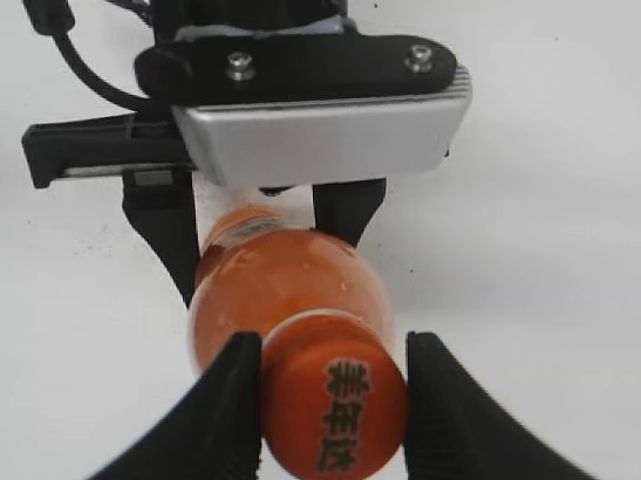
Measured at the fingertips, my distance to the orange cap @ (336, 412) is 1.8cm.
